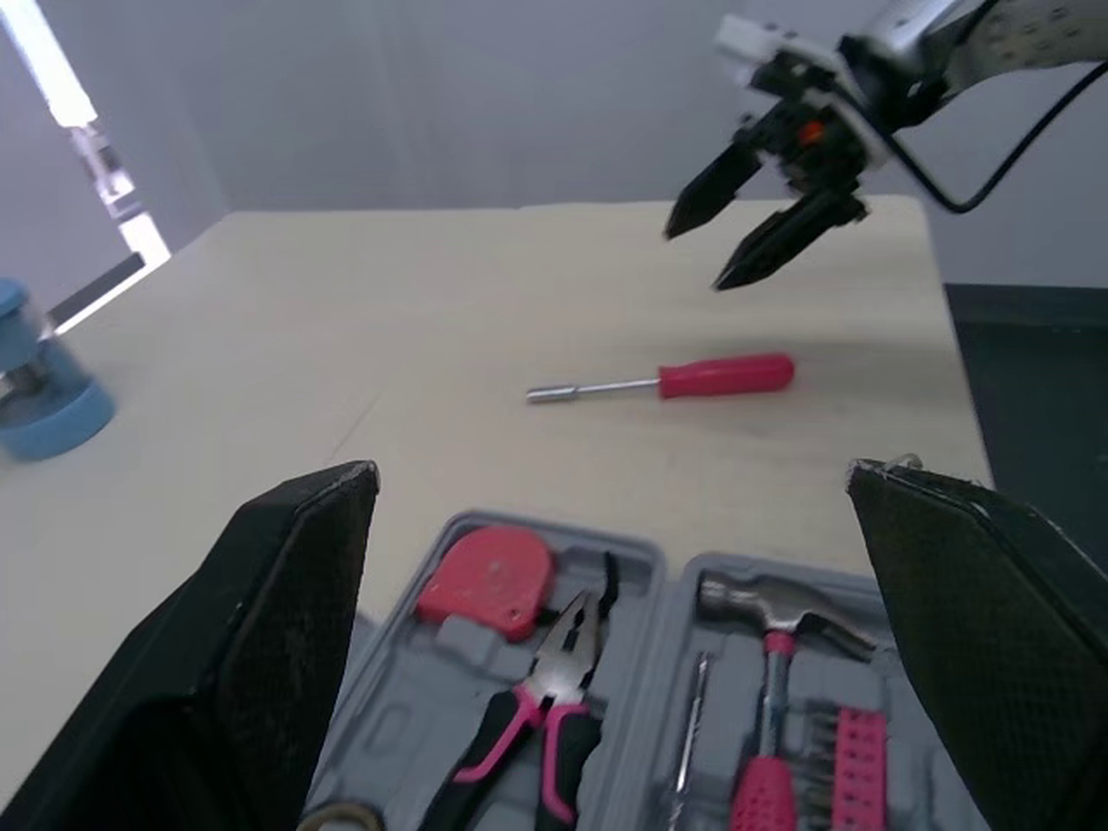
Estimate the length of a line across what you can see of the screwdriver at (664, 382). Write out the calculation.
Physical span ≈ 17.0 cm
Edge pixels: (526, 398), (793, 369)
Apparent span = √((793 - 526)² + (398 - 369)²) = 269 px
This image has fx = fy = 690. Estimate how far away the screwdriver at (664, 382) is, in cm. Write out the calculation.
Depth = focal length × physical span / apparent span = 690 × 17.0 / 269 = 43.6 cm
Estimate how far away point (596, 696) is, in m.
0.278
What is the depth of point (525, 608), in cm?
31.0
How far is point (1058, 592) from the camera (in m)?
0.062
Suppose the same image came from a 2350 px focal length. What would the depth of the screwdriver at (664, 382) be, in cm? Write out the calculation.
Depth = focal length × physical span / apparent span = 2350 × 17.0 / 269 = 148.5 cm
